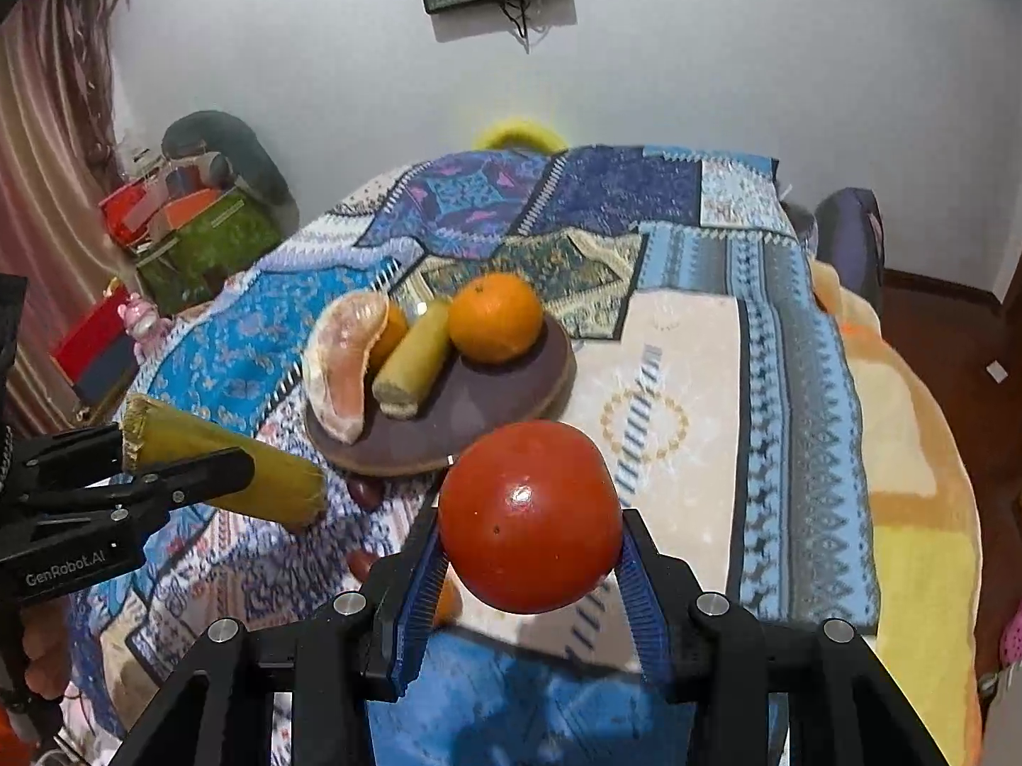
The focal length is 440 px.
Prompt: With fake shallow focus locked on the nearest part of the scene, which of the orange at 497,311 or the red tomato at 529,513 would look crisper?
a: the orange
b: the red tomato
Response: b

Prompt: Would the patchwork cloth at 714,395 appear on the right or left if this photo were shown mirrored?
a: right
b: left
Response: b

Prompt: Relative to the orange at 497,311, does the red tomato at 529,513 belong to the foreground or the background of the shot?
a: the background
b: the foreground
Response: b

